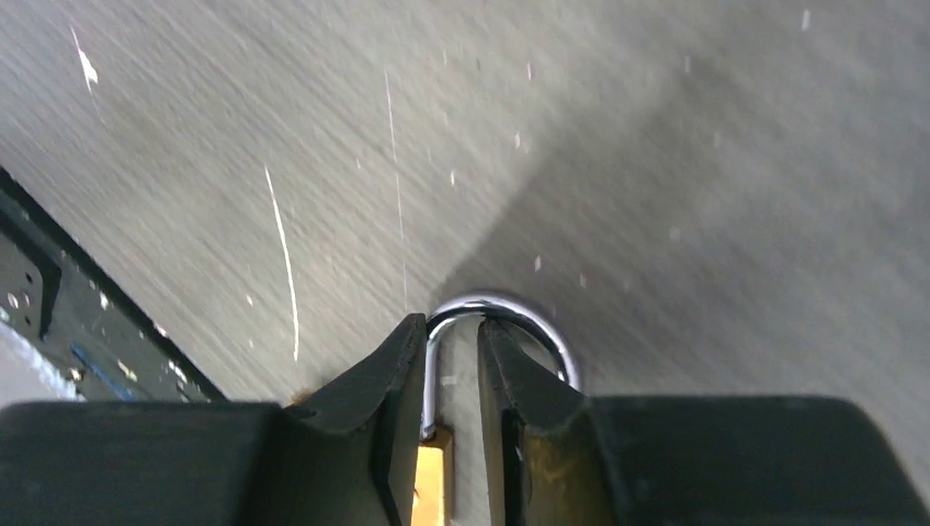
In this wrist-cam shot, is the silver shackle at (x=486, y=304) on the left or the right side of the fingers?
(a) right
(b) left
a
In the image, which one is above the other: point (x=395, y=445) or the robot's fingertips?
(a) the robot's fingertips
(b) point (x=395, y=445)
a
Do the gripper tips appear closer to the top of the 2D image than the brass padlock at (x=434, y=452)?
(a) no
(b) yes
b
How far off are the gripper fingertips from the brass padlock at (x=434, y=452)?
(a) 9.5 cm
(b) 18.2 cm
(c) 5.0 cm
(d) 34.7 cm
c
